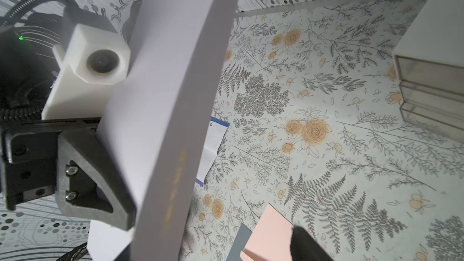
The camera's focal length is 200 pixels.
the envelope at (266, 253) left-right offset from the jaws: right: 3.0 inches
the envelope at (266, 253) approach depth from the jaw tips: 6.0 inches
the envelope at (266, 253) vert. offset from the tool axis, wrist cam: down: 9.8 inches
